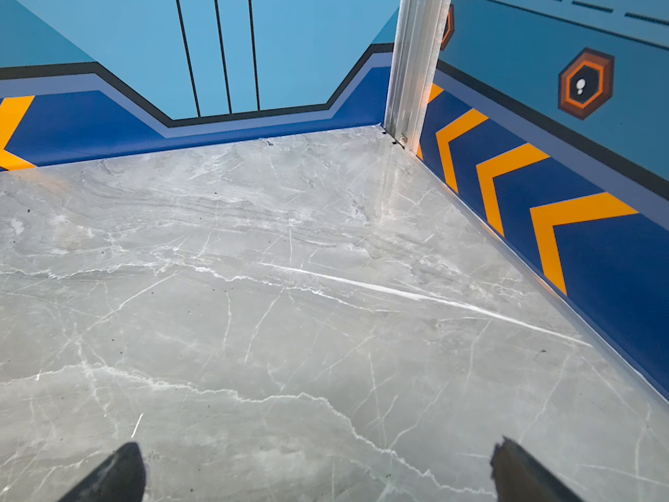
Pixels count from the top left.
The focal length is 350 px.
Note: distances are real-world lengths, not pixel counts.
direct distance the spot at <612, 400>–the spot at <86, 394> ... 0.30 m
depth of the spot at <86, 394> ... 0.19 m
depth of the spot at <129, 496> ... 0.08 m
